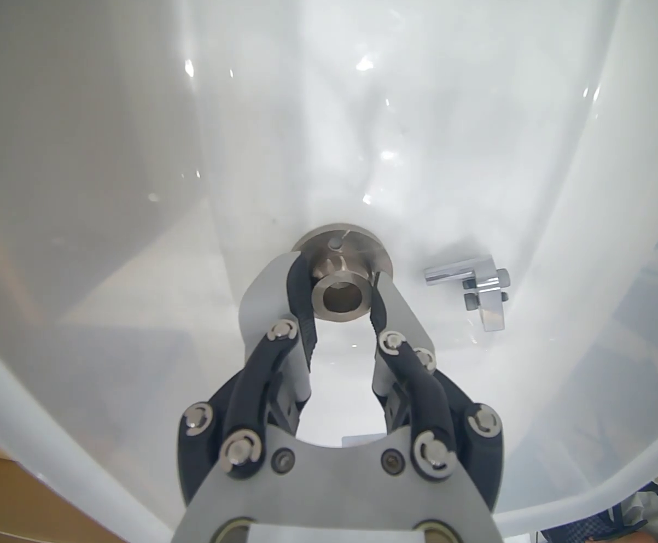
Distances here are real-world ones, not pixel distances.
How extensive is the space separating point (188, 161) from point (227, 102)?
29 millimetres

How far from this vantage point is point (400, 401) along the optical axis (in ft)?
0.26

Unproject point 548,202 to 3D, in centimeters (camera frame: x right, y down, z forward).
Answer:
(11.6, -3.7, 13.5)

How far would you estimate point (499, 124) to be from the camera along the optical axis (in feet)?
0.38

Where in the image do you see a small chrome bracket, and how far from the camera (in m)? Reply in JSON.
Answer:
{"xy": [477, 296], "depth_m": 0.142}

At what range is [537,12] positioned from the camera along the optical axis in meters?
0.09

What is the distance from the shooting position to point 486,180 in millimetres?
128

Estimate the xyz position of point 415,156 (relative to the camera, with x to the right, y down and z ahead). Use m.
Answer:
(0.039, -0.052, 0.119)

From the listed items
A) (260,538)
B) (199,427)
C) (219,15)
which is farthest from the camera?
(219,15)

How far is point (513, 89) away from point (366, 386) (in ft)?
0.63

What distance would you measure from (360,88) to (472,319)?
0.15 m

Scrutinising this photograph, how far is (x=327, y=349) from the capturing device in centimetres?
17.4

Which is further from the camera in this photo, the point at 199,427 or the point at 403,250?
the point at 403,250

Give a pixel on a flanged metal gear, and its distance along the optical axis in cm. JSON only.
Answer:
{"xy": [338, 246], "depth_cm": 13.3}

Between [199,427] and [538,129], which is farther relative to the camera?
[538,129]

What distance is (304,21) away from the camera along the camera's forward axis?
0.09m

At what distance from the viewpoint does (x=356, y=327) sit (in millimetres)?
166

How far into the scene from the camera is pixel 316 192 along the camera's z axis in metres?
0.12

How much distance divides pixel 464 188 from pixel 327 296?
0.285 ft
